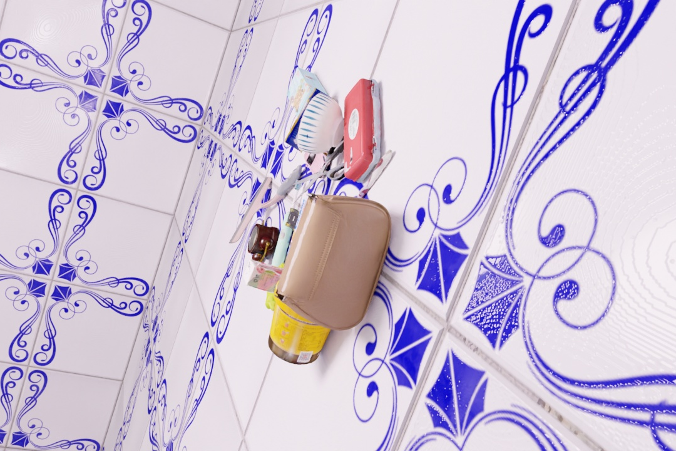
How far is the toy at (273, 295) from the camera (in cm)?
124.9
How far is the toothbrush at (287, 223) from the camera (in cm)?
129.6
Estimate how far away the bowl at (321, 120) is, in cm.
111.4
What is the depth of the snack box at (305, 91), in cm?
138.3
